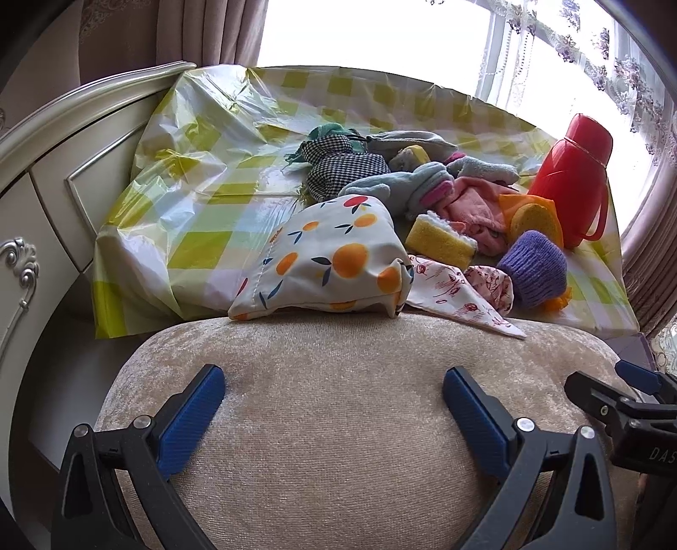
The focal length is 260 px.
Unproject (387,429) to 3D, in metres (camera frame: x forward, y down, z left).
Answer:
(0.090, 0.053, -0.021)

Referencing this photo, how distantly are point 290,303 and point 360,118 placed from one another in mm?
557

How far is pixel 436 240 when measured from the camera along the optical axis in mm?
183

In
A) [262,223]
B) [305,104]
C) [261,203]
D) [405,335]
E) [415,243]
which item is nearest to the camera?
[405,335]

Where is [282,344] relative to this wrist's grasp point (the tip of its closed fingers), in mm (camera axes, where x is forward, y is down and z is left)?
(2, -8, 26)

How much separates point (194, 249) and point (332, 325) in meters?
0.173

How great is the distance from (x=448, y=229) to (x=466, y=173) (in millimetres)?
140

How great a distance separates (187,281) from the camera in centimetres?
20.2

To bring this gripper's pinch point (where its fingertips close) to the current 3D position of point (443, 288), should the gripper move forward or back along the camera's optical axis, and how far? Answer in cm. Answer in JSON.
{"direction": "forward", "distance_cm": 2.3}

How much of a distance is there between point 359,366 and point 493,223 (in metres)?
0.227

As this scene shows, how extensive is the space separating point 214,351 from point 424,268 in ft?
0.457

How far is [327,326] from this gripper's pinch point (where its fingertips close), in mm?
20

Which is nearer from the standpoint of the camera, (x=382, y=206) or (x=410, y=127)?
(x=382, y=206)

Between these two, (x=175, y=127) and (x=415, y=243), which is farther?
(x=175, y=127)

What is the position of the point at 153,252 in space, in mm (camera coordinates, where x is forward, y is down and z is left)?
(194, -35, 164)

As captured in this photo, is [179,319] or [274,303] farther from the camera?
[179,319]

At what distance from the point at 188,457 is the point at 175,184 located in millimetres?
297

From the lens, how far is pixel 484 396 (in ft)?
0.265

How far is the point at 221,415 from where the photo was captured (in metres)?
0.096

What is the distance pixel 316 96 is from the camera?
0.490 m

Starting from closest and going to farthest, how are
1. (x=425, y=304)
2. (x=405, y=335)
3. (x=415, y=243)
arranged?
1. (x=405, y=335)
2. (x=425, y=304)
3. (x=415, y=243)

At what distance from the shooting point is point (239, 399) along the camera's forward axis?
0.104m

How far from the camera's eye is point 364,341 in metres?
0.131

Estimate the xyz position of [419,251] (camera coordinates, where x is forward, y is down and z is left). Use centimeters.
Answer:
(18.8, -3.1, -6.5)

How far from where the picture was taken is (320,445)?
8.5 centimetres

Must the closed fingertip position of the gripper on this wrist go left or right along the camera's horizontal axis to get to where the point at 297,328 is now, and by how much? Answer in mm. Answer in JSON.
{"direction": "left", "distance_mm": 20}

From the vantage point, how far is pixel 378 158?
10.73 inches
